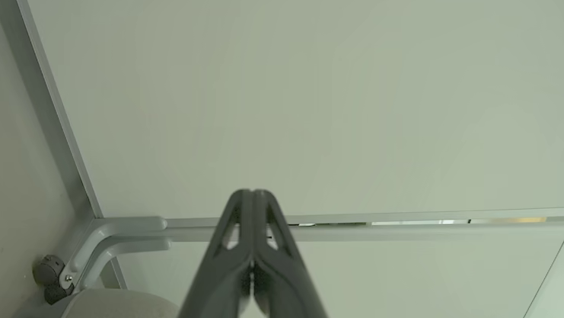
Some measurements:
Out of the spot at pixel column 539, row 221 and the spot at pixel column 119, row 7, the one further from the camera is the spot at pixel column 539, row 221.
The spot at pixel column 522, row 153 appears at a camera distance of 83.0 cm.
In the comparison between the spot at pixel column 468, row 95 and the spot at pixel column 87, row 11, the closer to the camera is the spot at pixel column 87, row 11.
